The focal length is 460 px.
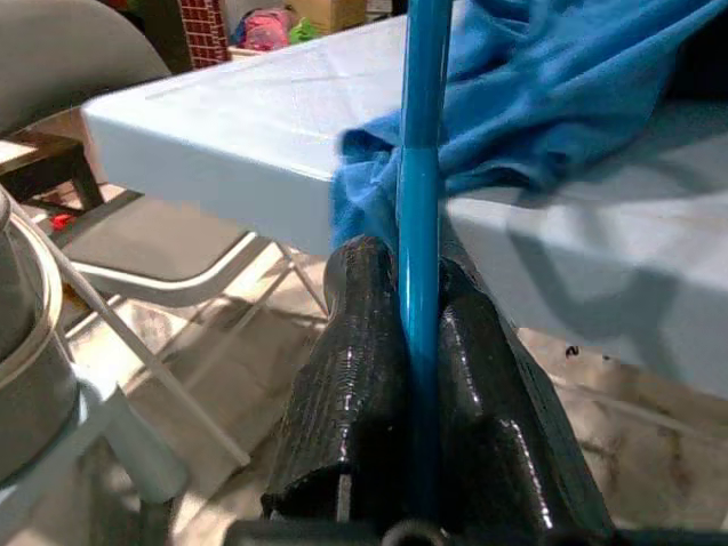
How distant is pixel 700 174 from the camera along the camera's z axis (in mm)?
170

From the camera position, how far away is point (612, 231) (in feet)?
0.48

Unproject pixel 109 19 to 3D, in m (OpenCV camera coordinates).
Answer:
(-0.487, -0.484, 0.879)

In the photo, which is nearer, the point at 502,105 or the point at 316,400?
the point at 316,400

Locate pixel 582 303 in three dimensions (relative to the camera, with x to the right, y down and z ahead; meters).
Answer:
(0.073, 0.010, 0.155)

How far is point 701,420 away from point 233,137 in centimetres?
109.8

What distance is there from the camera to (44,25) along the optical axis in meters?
0.80

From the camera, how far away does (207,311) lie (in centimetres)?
124.8

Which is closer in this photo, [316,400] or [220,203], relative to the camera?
[316,400]

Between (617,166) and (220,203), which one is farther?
(220,203)

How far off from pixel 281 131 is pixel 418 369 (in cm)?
17.8

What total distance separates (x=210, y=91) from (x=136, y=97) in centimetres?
4.1

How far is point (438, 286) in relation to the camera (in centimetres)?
8.0

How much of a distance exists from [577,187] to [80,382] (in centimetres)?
77.5

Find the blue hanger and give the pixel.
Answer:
(420, 169)

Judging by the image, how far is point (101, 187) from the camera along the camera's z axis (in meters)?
1.21

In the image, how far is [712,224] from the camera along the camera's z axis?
14.6 cm

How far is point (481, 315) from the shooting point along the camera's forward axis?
7.2cm
